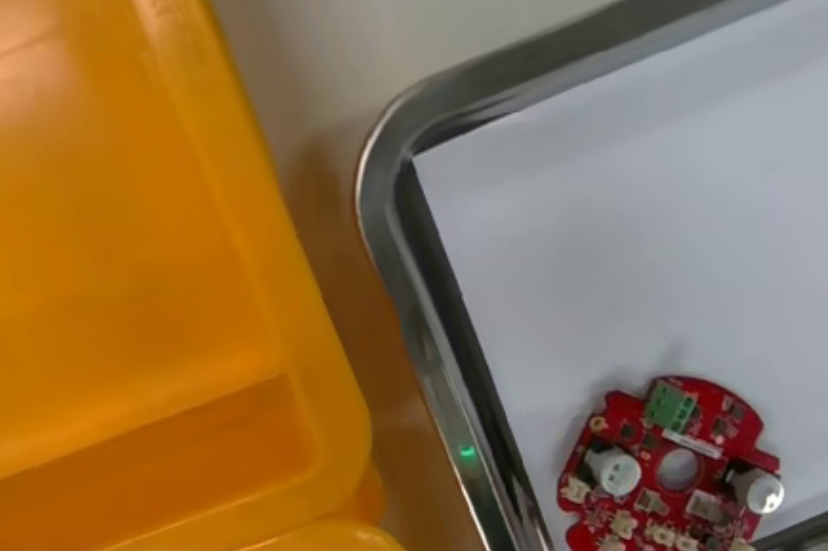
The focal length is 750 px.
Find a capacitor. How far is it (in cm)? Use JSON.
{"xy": [617, 471], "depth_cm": 27.3}
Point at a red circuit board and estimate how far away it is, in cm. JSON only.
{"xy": [651, 538], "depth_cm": 29.4}
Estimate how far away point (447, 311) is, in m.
0.271
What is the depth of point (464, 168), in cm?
26.1
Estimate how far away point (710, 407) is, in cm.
29.4
